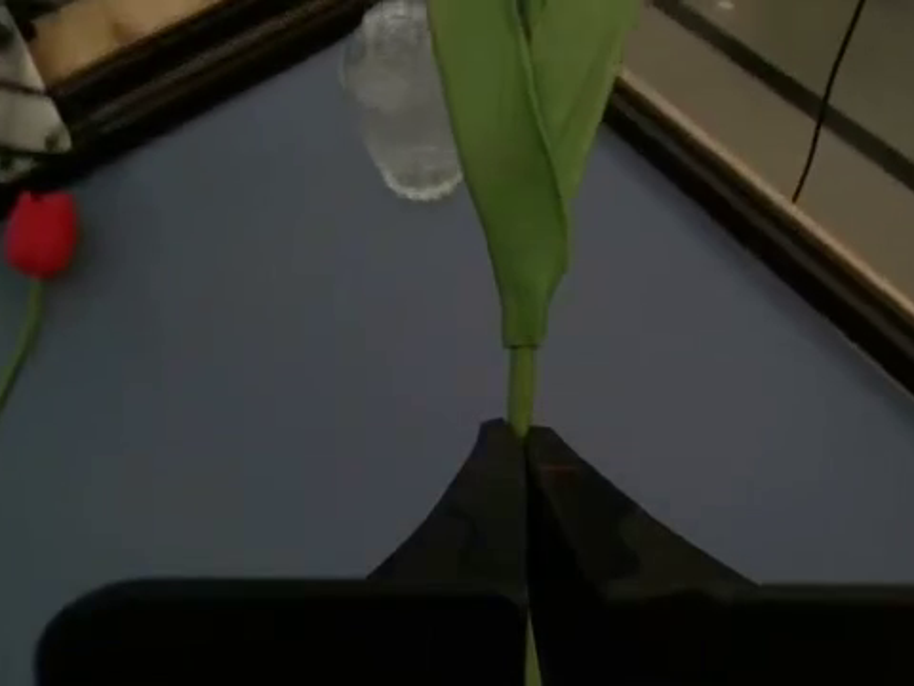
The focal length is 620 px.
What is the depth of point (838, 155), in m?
1.42
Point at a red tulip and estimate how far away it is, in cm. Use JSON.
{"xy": [40, 239], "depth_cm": 33.4}
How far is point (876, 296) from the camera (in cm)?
30.8
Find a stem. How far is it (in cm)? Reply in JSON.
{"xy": [522, 361], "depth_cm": 10.5}
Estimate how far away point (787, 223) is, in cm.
33.3
